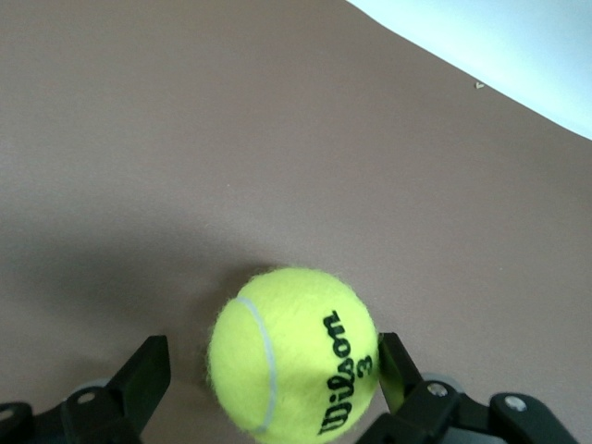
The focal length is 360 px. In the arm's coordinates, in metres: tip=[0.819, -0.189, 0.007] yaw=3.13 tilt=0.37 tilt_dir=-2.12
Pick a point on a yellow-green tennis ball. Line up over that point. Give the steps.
Yellow-green tennis ball: pixel (292, 353)
Where the gripper would land: (274, 353)
Error right in the image ≈ 0.001 m
Error up in the image ≈ 0.006 m
Image right, in the arm's axes = (cos(yaw), sin(yaw)) = (cos(3.13), sin(3.13)) = (-1.000, 0.012)
Image up, in the arm's axes = (-sin(yaw), cos(yaw)) = (-0.012, -1.000)
Move = error right · image right + error up · image up = 0.001 · (-1.000, 0.012) + 0.006 · (-0.012, -1.000) = (-0.001, -0.006) m
New position = tip + move = (0.819, -0.189) + (-0.001, -0.006) = (0.818, -0.195) m
Distance to move = √((-0.001)² + (-0.006)²) = 0.006 m
Lined up already (within 0.02 m)? 0.006 < 0.02, so yes
